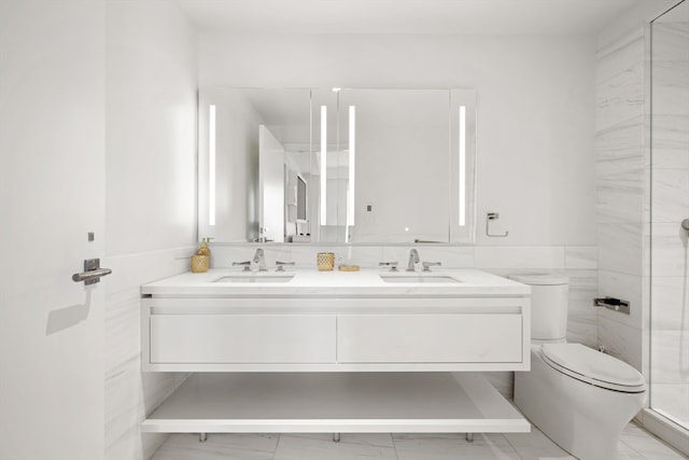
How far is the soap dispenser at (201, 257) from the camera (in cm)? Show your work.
Edges: (203, 238), (203, 272)
Actual size ~ 20.2 cm
Apparent size = 272 - 238 = 34 px
Focal length ~ 370 px
Distance from the camera = focal length * actual size / apparent size = 370 * 20.2 / 34 = 219.8 cm
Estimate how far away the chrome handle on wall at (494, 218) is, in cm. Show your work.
Edges: (496, 212), (496, 237)
Actual size ~ 16.2 cm
Apparent size = 237 - 212 = 25 px
Distance from the camera = focal length * actual size / apparent size = 370 * 16.2 / 25 = 239.8 cm
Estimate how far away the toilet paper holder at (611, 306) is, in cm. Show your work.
Edges: (593, 299), (630, 308)
Actual size ~ 22.7 cm
Apparent size = sqrt((630 - 593)**2 + (308 - 299)**2) = 38 px
Distance from the camera = focal length * actual size / apparent size = 370 * 22.7 / 38 = 221.0 cm
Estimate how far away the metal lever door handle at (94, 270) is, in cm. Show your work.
Edges: (98, 258), (76, 282)
Actual size ~ 11.1 cm
Apparent size = sqrt((98 - 76)**2 + (282 - 258)**2) = 33 px
Distance from the camera = focal length * actual size / apparent size = 370 * 11.1 / 33 = 124.5 cm
